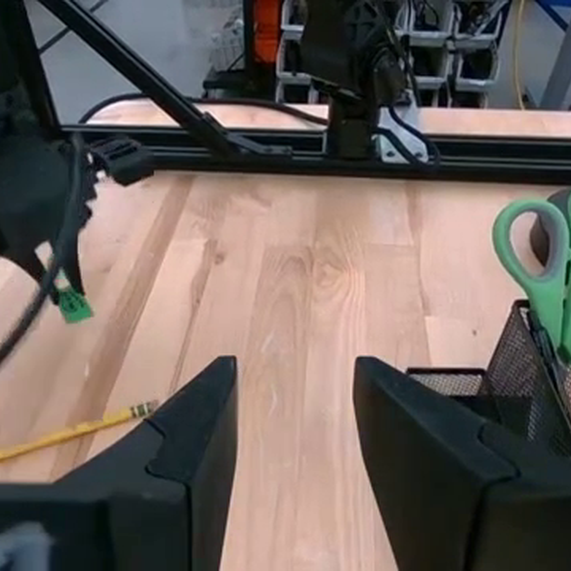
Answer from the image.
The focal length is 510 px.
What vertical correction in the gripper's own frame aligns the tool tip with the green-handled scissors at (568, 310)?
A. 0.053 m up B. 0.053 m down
B.
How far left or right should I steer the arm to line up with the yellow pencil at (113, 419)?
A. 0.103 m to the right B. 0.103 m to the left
B.
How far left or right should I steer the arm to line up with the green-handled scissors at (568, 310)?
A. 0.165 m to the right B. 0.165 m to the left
A.
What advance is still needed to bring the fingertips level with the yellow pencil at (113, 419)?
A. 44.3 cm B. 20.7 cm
B.
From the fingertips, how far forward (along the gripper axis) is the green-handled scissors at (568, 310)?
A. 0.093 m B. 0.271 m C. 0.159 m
C.
